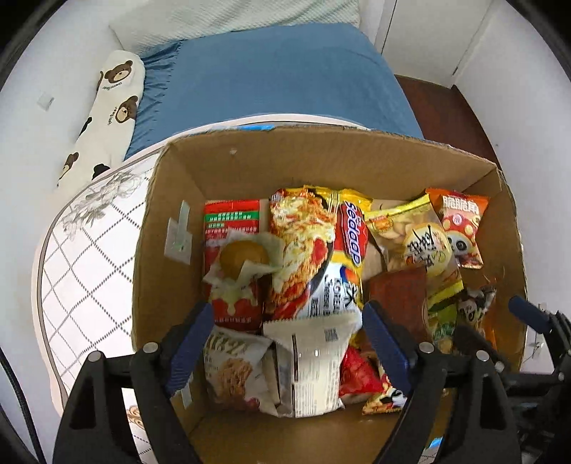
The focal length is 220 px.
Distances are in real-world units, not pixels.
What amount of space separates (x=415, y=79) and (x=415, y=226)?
1956 millimetres

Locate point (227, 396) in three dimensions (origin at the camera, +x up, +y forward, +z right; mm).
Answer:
(-130, 144, -48)

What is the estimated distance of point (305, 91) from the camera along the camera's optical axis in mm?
671

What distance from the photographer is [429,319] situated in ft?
0.580

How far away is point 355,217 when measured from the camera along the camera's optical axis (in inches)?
8.02

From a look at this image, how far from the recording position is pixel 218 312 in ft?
0.633

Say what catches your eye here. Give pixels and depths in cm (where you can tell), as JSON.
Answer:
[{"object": "flat brown slab", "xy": [399, 289], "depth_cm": 18.0}, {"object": "smooth blue sheet", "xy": [278, 71], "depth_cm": 69.9}, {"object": "bear-print bolster", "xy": [110, 107]}, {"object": "long Sedaap noodle pack", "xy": [314, 246], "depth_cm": 17.9}, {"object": "crinkled white packet", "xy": [314, 360], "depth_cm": 15.0}, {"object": "quilted mattress", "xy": [82, 257]}]

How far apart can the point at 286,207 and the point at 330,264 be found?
0.206 feet

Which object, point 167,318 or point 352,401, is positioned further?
point 352,401

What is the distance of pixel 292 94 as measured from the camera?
0.670 metres

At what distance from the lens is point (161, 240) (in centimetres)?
14.1

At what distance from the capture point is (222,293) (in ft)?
0.645

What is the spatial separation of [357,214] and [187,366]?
0.188 metres

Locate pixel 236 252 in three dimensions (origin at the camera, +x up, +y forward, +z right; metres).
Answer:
(-0.010, 0.178, -0.040)

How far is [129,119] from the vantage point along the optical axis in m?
0.669

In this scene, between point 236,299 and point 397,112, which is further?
point 397,112

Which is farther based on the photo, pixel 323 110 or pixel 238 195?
pixel 323 110

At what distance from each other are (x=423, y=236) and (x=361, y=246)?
0.062 metres
